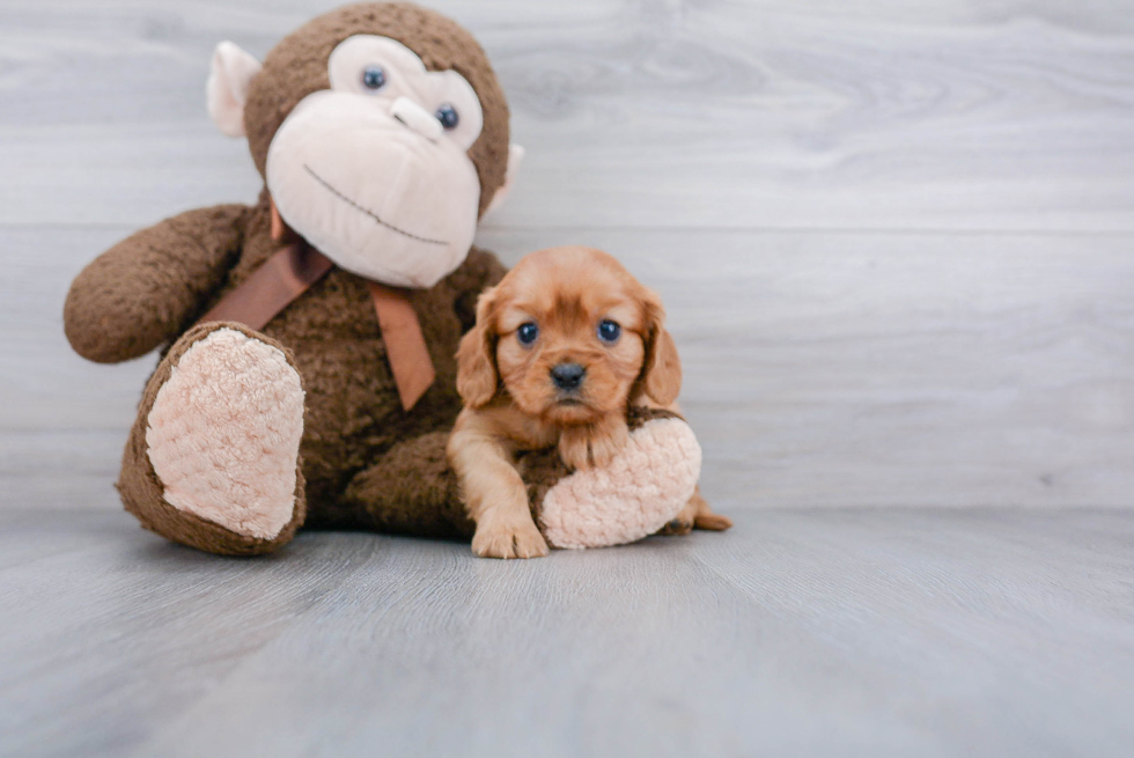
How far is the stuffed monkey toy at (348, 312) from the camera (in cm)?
60.8
